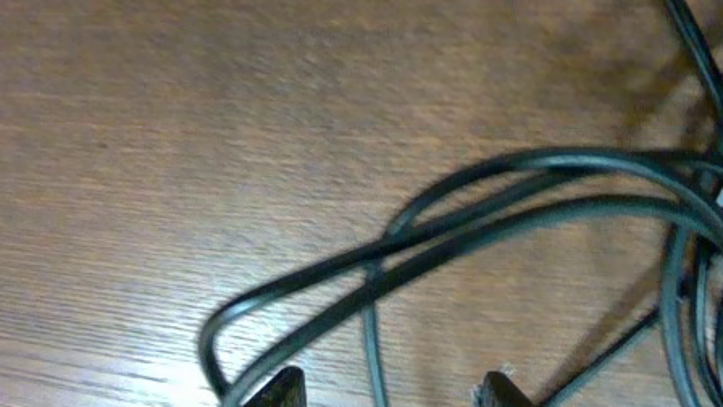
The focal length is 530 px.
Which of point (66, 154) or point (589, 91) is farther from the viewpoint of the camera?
point (66, 154)

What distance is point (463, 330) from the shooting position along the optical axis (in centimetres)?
14.8

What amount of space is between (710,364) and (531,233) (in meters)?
0.05

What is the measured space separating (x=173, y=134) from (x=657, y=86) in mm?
135

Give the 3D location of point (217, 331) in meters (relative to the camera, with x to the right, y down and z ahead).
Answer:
(-0.048, 0.043, 0.180)

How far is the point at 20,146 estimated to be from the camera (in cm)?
19.1

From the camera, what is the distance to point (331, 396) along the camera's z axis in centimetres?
17.2

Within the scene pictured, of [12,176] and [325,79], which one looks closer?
[325,79]

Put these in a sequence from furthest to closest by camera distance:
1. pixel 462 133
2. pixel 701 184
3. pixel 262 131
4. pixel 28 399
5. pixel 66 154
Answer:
pixel 28 399 → pixel 66 154 → pixel 262 131 → pixel 462 133 → pixel 701 184

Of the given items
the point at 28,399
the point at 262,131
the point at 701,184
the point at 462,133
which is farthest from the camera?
the point at 28,399

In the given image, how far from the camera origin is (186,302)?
18.4 cm

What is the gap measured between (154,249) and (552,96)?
0.14m

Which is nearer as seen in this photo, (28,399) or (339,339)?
(339,339)

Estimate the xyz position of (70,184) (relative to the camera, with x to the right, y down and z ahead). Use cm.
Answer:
(-10.0, -0.6, 18.8)

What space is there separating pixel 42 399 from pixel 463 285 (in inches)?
7.57

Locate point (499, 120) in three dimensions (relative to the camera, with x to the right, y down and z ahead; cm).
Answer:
(3.5, -2.1, 12.9)

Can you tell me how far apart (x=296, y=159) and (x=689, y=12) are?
0.10 metres

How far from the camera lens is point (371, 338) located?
158 millimetres

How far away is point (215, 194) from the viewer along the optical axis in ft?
0.55

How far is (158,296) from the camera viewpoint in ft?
0.61

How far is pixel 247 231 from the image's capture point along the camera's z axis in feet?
0.54

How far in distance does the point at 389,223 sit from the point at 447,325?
34 mm

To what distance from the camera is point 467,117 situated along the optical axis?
0.13 meters
